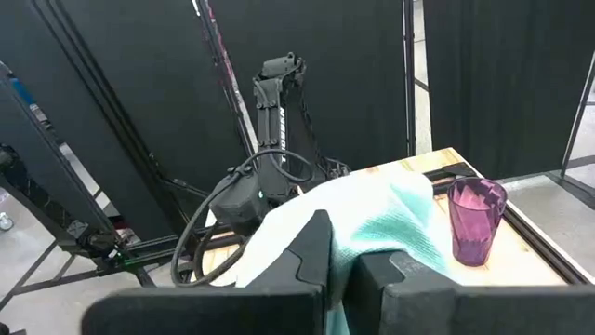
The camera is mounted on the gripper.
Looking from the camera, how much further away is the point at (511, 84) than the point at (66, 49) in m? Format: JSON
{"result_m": 0.92}
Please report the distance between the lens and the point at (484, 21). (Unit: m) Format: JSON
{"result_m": 1.29}
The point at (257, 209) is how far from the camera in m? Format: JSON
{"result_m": 0.36}
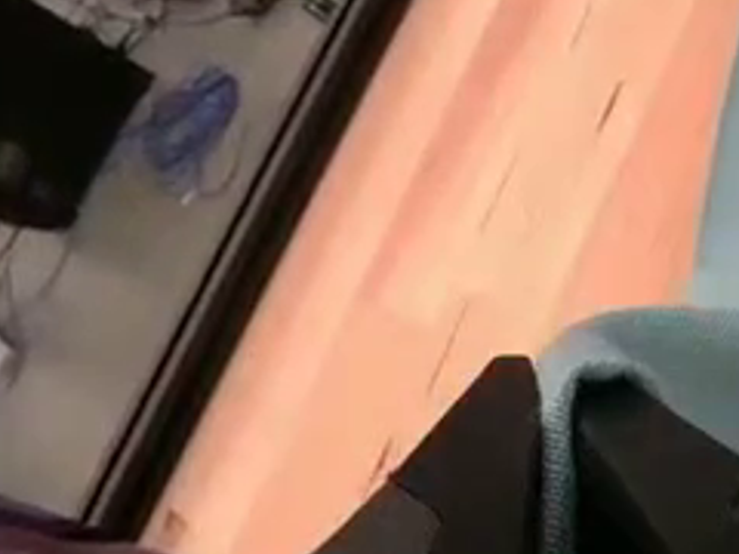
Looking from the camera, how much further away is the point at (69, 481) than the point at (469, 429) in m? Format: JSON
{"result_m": 1.97}
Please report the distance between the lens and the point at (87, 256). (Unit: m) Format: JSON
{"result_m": 2.38}
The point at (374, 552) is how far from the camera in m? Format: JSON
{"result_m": 0.06}
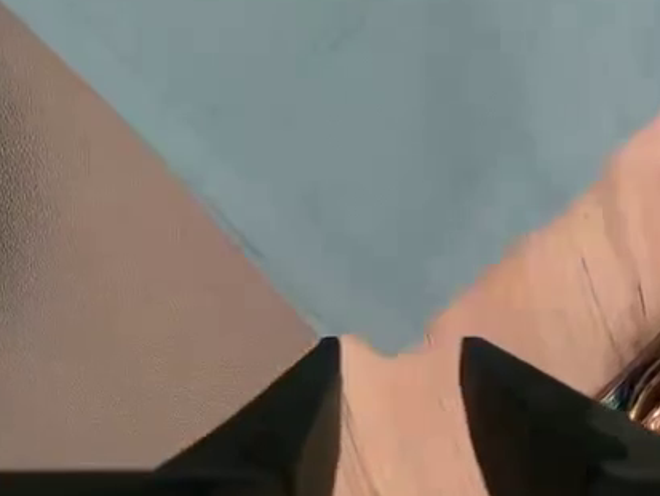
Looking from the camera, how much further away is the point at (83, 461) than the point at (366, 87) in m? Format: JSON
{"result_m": 0.04}
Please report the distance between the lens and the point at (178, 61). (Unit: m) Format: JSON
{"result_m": 0.21}
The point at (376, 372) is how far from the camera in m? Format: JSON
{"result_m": 0.23}
